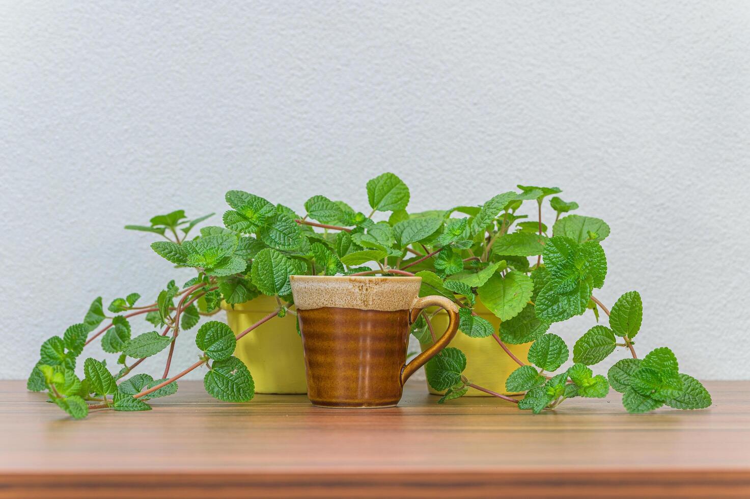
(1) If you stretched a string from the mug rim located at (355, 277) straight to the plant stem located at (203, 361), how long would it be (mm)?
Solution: I get 120 mm.
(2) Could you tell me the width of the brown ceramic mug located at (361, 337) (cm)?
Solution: It measures about 10.2 cm.
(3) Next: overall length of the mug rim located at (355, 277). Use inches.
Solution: Maybe 3.5 in.
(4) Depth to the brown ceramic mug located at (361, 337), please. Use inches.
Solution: 24.1 in, roughly.
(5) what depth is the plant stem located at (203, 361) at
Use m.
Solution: Roughly 0.628 m.
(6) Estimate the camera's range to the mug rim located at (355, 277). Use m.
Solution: 0.606 m, roughly.
